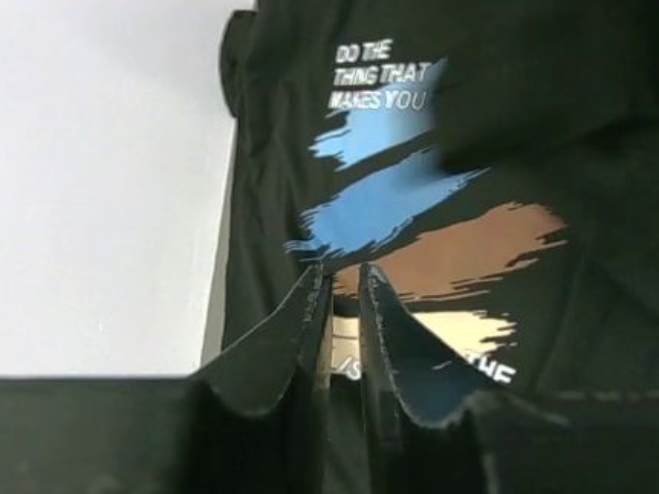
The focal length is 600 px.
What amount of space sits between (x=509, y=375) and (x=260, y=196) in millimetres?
271

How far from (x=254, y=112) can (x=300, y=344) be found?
42.2 cm

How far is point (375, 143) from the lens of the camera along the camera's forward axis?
0.393 meters

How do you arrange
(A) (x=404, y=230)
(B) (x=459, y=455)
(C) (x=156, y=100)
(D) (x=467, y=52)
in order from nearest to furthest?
(B) (x=459, y=455)
(D) (x=467, y=52)
(A) (x=404, y=230)
(C) (x=156, y=100)

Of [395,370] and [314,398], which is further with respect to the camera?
[314,398]

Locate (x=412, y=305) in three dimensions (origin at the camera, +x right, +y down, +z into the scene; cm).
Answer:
(4.9, 3.4, 35.8)

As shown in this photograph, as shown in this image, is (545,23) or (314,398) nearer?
(314,398)

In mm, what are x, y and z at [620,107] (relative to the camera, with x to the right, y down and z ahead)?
(126, -60, 253)

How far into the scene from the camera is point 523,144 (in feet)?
0.978

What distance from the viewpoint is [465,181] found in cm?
32.9

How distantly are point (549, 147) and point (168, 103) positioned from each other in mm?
356

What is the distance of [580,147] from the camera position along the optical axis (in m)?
0.273

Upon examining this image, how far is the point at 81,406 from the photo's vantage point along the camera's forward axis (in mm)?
35

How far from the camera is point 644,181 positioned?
25.0 centimetres

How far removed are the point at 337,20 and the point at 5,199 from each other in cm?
29.3

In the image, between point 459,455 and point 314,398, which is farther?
point 314,398

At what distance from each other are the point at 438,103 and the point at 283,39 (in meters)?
0.163

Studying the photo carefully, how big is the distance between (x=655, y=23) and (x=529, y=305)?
0.138 m

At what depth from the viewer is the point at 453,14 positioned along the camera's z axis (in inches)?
13.33

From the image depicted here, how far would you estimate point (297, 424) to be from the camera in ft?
0.264

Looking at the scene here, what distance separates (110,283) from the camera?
529 mm

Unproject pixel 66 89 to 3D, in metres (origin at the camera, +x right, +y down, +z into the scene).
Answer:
(-0.213, -0.127, 0.476)

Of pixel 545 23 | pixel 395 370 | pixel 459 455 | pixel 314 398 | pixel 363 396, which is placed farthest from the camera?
pixel 545 23
